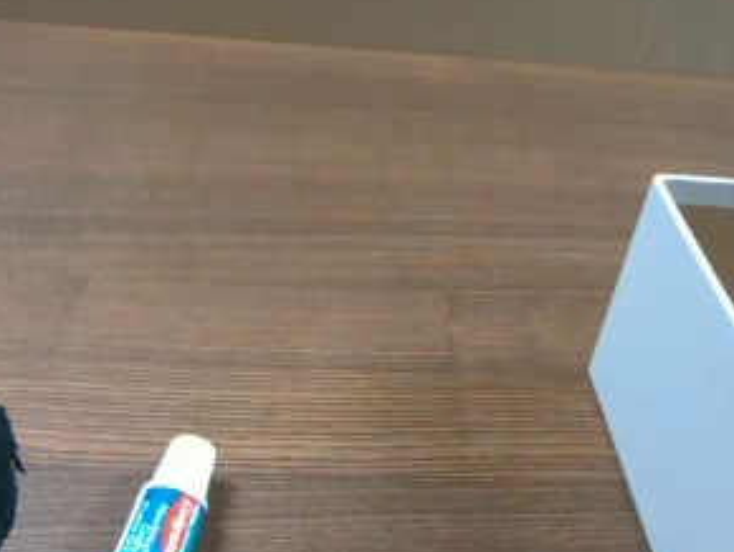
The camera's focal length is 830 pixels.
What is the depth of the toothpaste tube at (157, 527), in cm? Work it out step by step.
Actual span ≈ 2.2 cm
Endpoints: (129, 516), (194, 543)
Span in the image = √((194 - 129)² + (543 - 516)²) = 70 px
Distance from the camera = focal length × actual span / span in the image = 830 × 2.2 / 70 = 26.1 cm
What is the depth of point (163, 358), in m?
0.330
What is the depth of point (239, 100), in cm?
52.7
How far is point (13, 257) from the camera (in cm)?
37.0
